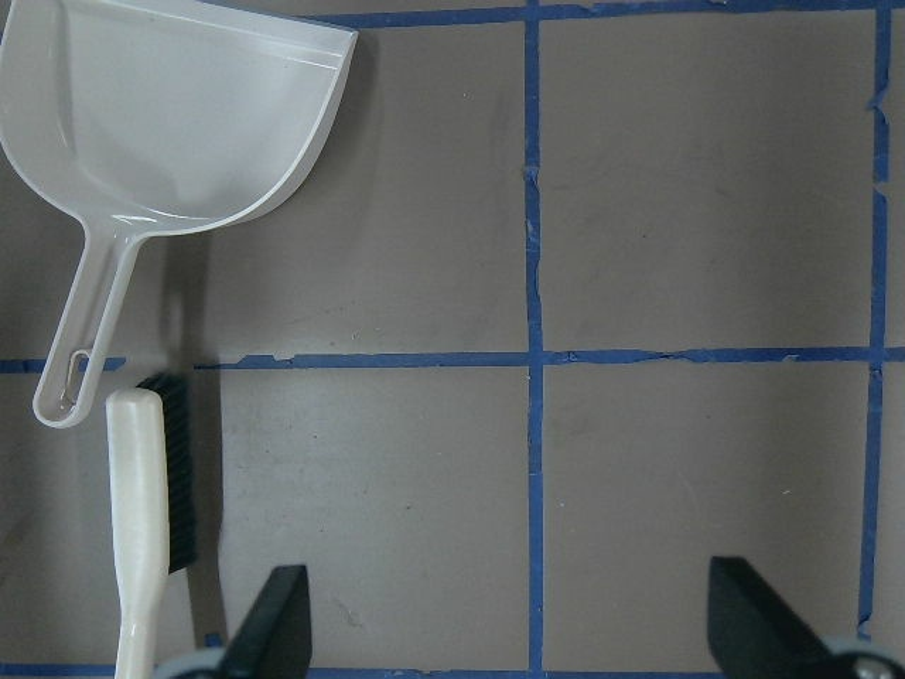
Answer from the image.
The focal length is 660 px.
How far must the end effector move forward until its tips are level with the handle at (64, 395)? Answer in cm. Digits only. 24.3
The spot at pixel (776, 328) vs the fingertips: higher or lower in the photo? higher
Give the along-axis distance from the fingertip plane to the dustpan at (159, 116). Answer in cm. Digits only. 32.7
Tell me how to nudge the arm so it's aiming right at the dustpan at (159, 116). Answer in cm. left 22.4, up 18.1
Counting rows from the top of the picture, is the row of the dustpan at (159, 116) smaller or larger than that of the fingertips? smaller
